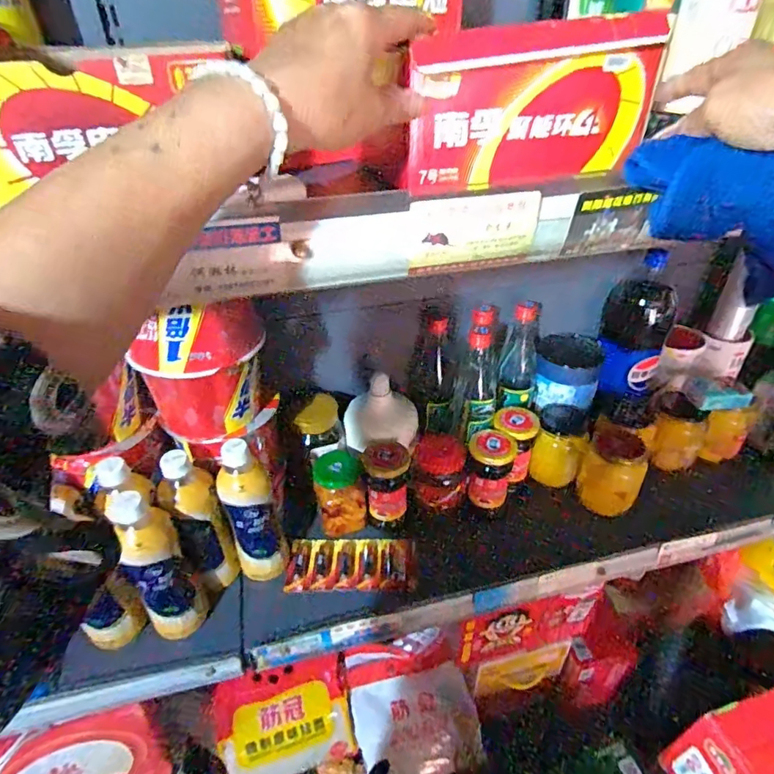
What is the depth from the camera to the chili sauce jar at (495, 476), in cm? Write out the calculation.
Opposite edges: (496, 430), (478, 510)
Physical span parallel to the image plane ≈ 11.5 cm
Apparent span = √((496 - 478)² + (510 - 430)²) = 82 px
Focal length ≈ 500 px
Distance = focal length × physical span / apparent span = 500 × 11.5 / 82 = 70.1 cm
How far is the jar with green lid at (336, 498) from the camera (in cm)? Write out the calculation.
Opposite edges: (332, 450), (347, 536)
Physical span parallel to the image plane ≈ 12.4 cm
Apparent span = √((347 - 332)² + (536 - 450)²) = 87 px
Distance = focal length × physical span / apparent span = 500 × 12.4 / 87 = 71.3 cm
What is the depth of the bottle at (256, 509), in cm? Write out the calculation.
Opposite edges: (229, 439), (274, 578)
Physical span parallel to the image plane ≈ 17.8 cm
Apparent span = √((274 - 229)² + (578 - 439)²) = 146 px
Distance = focal length × physical span / apparent span = 500 × 17.8 / 146 = 61.0 cm
